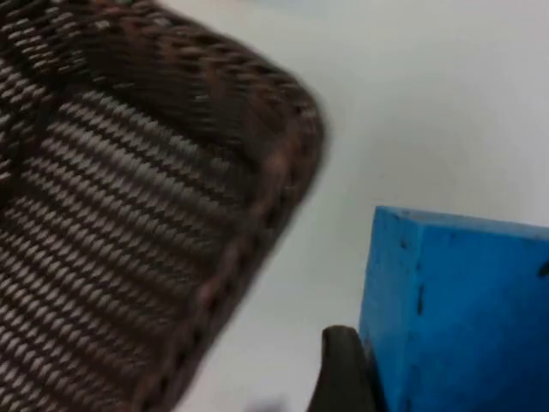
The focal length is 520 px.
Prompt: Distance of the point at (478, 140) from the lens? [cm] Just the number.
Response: 39.6

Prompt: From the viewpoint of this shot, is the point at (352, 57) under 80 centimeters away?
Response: Yep.

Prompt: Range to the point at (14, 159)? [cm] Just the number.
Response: 42.5

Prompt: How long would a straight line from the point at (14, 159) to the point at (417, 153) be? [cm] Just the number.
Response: 31.9

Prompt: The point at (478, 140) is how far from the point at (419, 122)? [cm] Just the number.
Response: 4.5

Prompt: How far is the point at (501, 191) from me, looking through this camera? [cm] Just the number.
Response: 38.3

